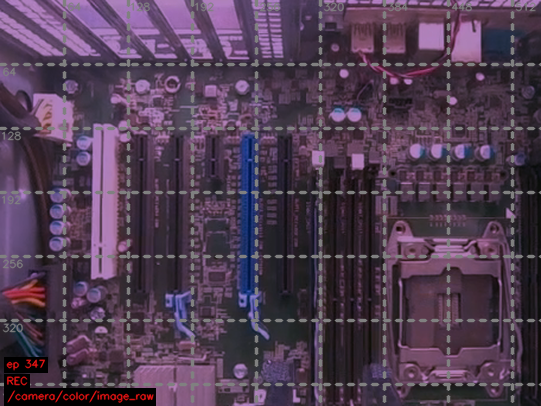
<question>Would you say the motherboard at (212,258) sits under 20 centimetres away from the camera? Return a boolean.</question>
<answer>False</answer>
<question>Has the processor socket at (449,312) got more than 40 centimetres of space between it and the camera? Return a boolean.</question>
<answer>False</answer>
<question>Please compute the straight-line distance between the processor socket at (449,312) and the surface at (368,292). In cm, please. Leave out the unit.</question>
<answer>5.0</answer>
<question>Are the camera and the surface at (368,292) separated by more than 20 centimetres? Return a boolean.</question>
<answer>True</answer>
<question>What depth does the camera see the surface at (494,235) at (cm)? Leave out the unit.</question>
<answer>27.1</answer>
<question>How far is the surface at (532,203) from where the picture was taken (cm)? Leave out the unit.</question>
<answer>26.7</answer>
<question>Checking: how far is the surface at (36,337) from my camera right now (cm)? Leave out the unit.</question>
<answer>25.4</answer>
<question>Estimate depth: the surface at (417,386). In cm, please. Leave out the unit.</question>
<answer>27.1</answer>
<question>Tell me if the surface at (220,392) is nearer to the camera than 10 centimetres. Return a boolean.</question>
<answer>False</answer>
